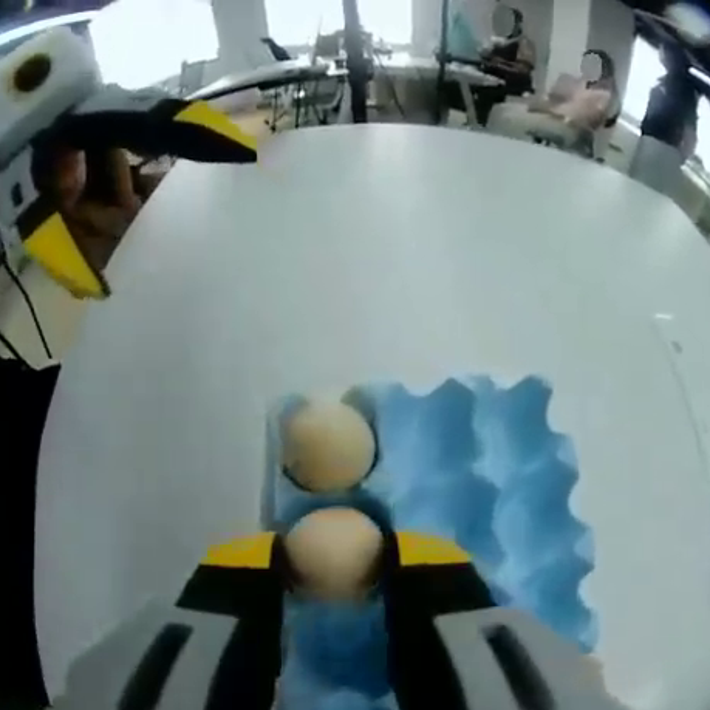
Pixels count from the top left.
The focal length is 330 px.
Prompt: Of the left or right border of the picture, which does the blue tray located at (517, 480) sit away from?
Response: Left

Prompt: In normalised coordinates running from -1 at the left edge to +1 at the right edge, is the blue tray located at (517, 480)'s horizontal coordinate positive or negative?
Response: Positive

